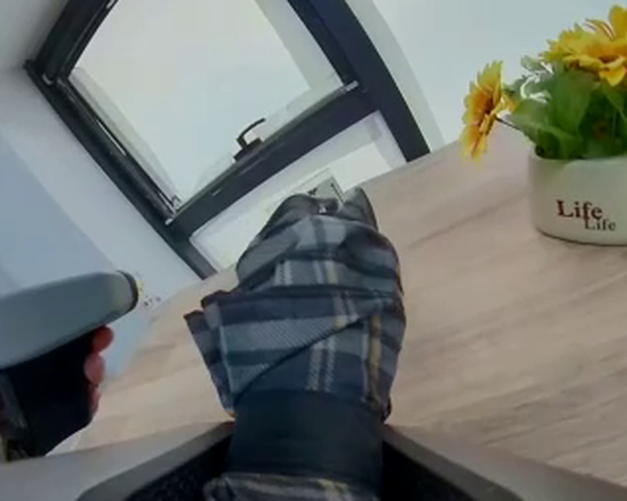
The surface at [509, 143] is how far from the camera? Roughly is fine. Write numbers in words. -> Forty-two centimetres.
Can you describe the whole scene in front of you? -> I'm looking across a pale wood-grain surface with a dark-framed window behind it and a white pot of yellow flowers on the right. A bundled dark plaid fabric item with a dark band is right in front of me, between my gripper's jaws. On the left, a grey and black object is partly in view, with reddish fingertips beside it.
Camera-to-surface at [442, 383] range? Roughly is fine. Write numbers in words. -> Twenty centimetres.
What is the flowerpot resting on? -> The flowerpot is on the wood-grain tabletop.
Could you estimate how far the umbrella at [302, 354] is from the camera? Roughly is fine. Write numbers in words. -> Nine centimetres.
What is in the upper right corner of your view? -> A white pot of yellow flowers
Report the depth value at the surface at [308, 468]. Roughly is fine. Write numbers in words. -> Seven centimetres.
